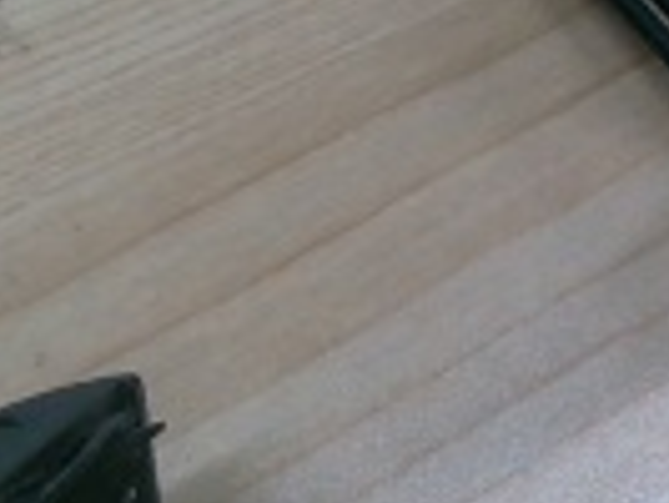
Operator: ok so pixel (601, 470) and pixel (203, 22), which one is further away from the camera in this shot
Robot: Pixel (203, 22)
Operator: From the camera, how far is pixel (27, 2)?
Robot: 14.3 cm
Operator: For my depth test, please say which of pixel (264, 82) and pixel (248, 389) is the farther object.
Robot: Pixel (264, 82)
Operator: Find the real distance, not the image one, between pixel (601, 470) and pixel (27, 2).
Robot: 9.0 cm
Operator: How far apart, point to point, are pixel (475, 269) and pixel (203, 22)?
Robot: 4.7 cm
Operator: Distance of pixel (228, 198) from the lens?
Robot: 12.3 cm
Operator: Looking at this photo, what's the depth of pixel (475, 269)?
Robot: 11.2 cm
